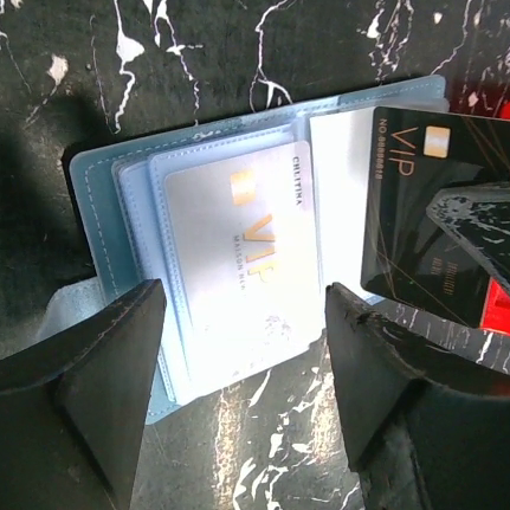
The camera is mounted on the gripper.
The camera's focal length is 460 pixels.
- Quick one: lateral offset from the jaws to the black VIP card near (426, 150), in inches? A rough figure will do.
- My estimate is 3 inches right.
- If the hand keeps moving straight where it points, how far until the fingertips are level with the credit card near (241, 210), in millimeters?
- Approximately 27 millimeters.
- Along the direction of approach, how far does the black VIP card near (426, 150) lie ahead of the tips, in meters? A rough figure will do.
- 0.05 meters ahead.
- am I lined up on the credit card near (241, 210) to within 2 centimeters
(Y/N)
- Y.
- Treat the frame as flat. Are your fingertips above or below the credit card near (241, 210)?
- In the frame, the fingertips are below the credit card near (241, 210).
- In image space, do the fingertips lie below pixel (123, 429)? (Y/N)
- N.
